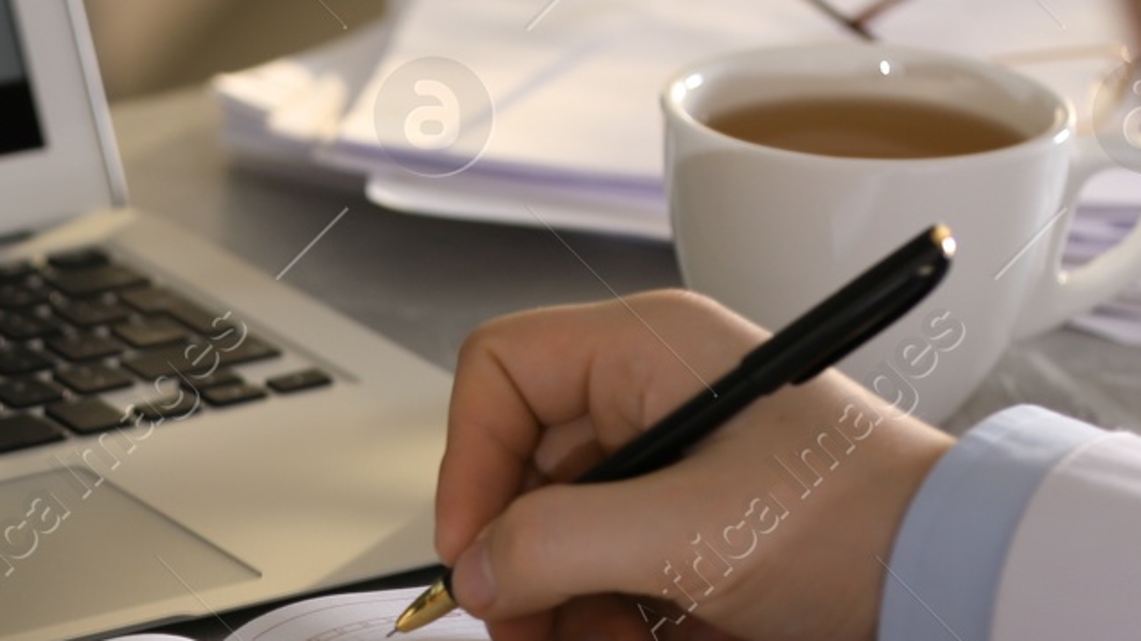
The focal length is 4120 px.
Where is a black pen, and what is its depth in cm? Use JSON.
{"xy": [759, 376], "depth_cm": 82.8}
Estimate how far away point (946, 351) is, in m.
0.95
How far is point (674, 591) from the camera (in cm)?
81.5
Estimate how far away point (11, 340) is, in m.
0.98
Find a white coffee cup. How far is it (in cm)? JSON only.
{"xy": [884, 203], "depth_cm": 93.6}
